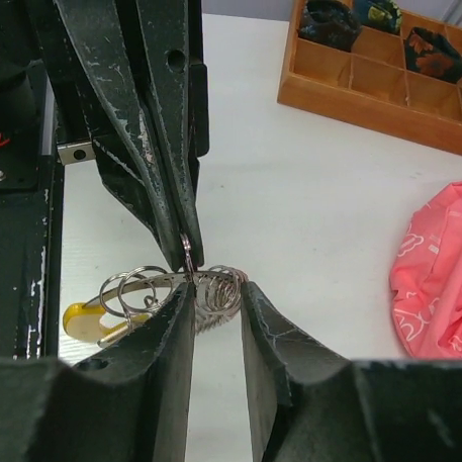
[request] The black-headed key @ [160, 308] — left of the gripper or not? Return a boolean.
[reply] Not in frame
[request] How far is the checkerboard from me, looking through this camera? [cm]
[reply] No checkerboard in this image
